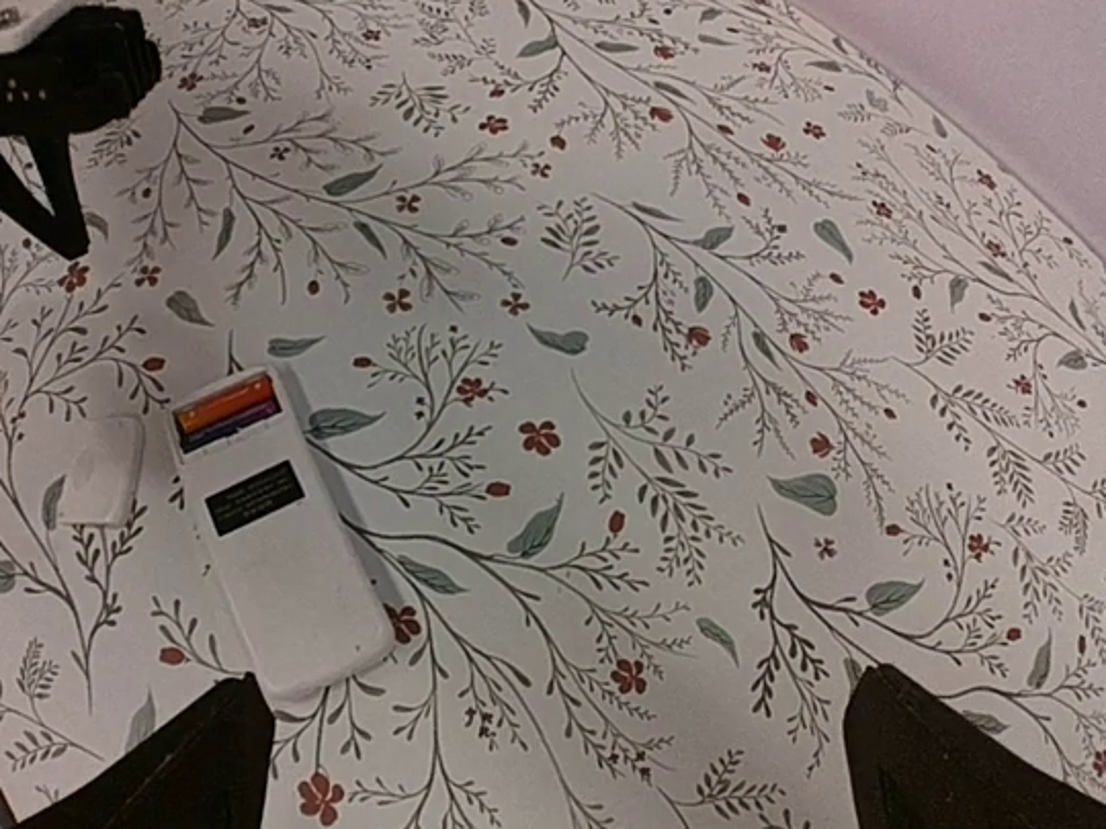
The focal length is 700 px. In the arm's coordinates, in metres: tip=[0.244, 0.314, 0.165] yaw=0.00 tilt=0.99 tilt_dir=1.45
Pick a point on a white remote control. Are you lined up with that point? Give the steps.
White remote control: at (314, 623)
Spot straight below the gripper: (482, 737)
Error right in the image ≈ -0.061 m
Error up in the image ≈ 0.037 m
Image right, in the arm's axes = (cos(yaw), sin(yaw)) = (cos(0.00), sin(0.00)) = (1.000, 0.000)
Image up, in the arm's axes = (-sin(yaw), cos(yaw)) = (0.000, 1.000)
Move = error right · image right + error up · image up = -0.061 · (1.000, 0.000) + 0.037 · (0.000, 1.000) = (-0.061, 0.037) m
Goal = tip + move = (0.244, 0.314) + (-0.061, 0.037) = (0.183, 0.351) m
Length of the move = √((-0.061)² + 0.037²) = 0.071 m
Lined up (within 0.02 m)? 0.071 ≥ 0.02, so no
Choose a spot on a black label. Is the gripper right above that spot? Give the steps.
Black label: at (269, 490)
Spot straight below the gripper: (482, 737)
Error right in the image ≈ -0.083 m
Error up in the image ≈ 0.087 m
Image right, in the arm's axes = (cos(yaw), sin(yaw)) = (cos(0.00), sin(0.00)) = (1.000, 0.000)
Image up, in the arm's axes = (-sin(yaw), cos(yaw)) = (0.000, 1.000)
Move = error right · image right + error up · image up = -0.083 · (1.000, 0.000) + 0.087 · (0.000, 1.000) = (-0.083, 0.087) m
Goal = tip + move = (0.244, 0.314) + (-0.083, 0.087) = (0.161, 0.401) m
Length of the move = √((-0.083)² + 0.087²) = 0.120 m
Lined up (within 0.02 m)? 0.120 ≥ 0.02, so no
